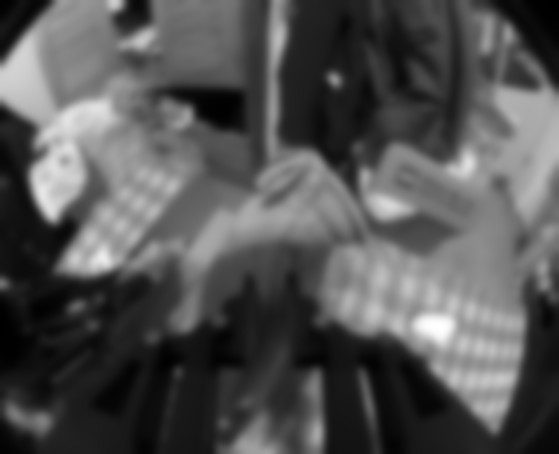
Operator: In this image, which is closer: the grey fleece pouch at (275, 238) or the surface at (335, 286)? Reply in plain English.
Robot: The grey fleece pouch at (275, 238) is in front.
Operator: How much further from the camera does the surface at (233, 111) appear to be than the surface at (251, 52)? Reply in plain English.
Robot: by 19.5 inches
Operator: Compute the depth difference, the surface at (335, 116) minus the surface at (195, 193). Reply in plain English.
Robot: 5.9 inches more distance.
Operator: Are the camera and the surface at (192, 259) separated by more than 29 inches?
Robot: nope
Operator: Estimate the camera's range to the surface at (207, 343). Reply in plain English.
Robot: Its depth is about 2.5 inches.
